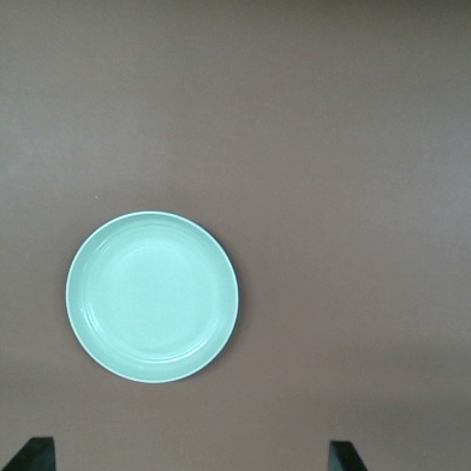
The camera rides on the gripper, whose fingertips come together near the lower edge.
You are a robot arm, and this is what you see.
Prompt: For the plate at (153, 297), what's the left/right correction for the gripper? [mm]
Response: left by 73 mm

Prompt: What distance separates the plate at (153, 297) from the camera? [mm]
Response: about 553 mm

